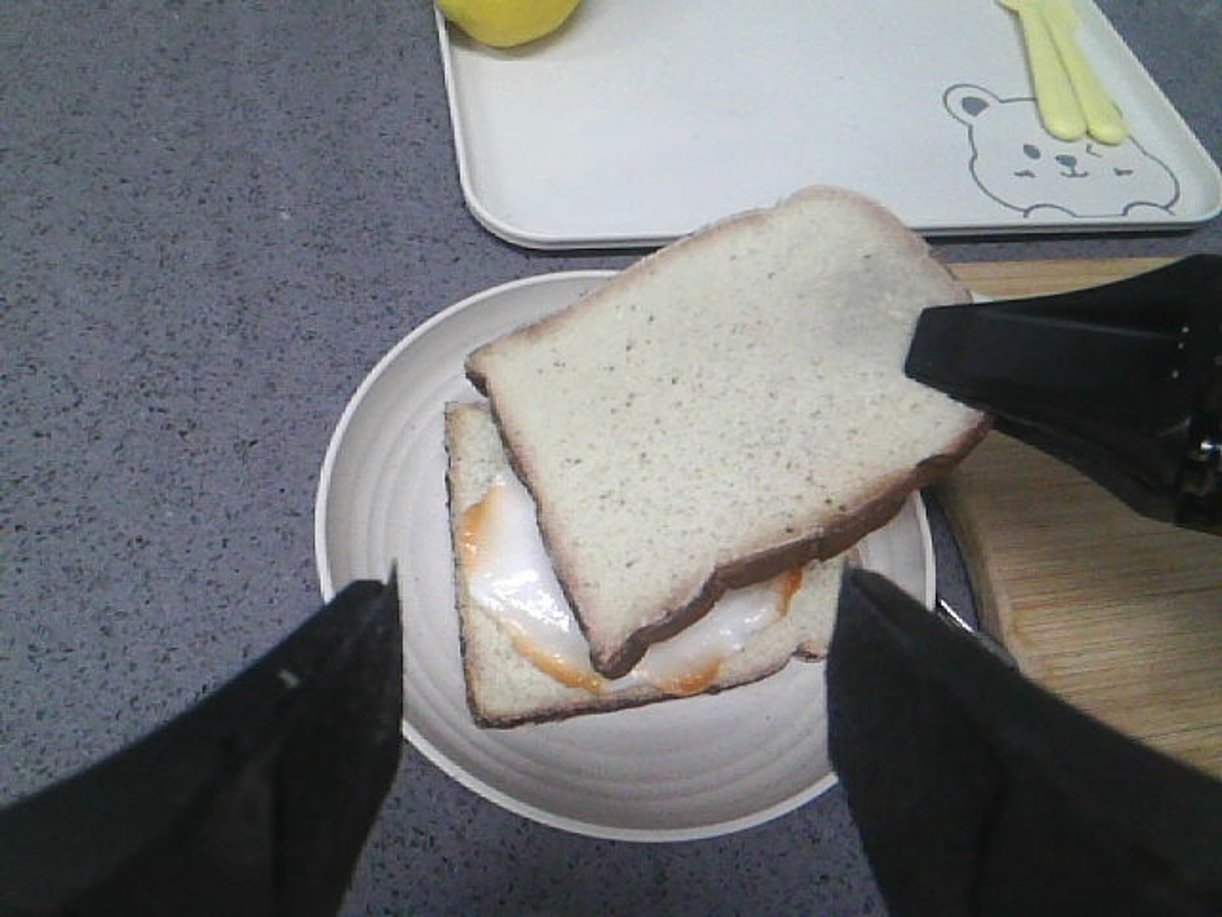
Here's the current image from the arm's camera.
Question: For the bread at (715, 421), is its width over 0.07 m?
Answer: Yes

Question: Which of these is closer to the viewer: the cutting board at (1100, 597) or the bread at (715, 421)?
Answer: The bread is the nearer one.

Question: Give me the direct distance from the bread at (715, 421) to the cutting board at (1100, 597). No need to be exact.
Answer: I'd say 7 in.

